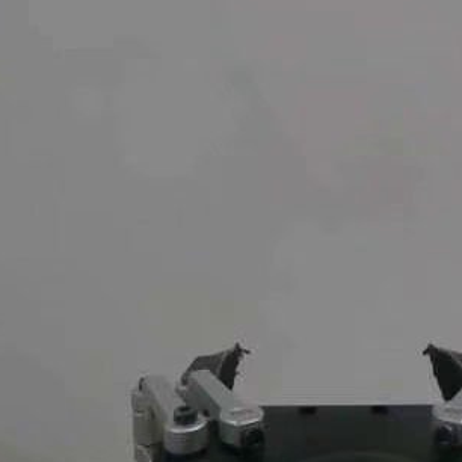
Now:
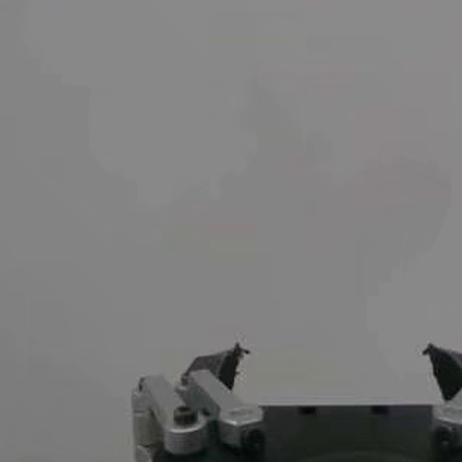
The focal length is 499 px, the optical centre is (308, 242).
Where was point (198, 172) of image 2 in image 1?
[180, 152]
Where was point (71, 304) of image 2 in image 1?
[55, 282]
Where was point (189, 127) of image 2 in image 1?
[171, 107]
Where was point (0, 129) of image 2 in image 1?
out of view
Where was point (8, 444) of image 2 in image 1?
out of view
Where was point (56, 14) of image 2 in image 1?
out of view
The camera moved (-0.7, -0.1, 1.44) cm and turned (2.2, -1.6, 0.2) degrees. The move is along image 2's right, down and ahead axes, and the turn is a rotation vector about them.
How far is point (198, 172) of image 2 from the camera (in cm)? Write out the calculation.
Match in image 1: (180, 152)
Lens distortion: small
Corrected for the turn = (180, 152) rotated by (-2.2, 1.6, -0.2) degrees = (195, 173)
Disparity in x = 195 − 198 = -3 px, too small to triangulate
Depth by eye ≈ 63.5 cm
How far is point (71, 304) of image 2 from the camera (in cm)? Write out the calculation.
Match in image 1: (55, 282)
Lens distortion: small
Corrected for the turn = (55, 282) rotated by (-2.2, 1.6, -0.2) degrees = (72, 302)
Disparity in y = 302 − 304 = -2 px, too small to triangulate
Depth by eye ≈ 63.3 cm
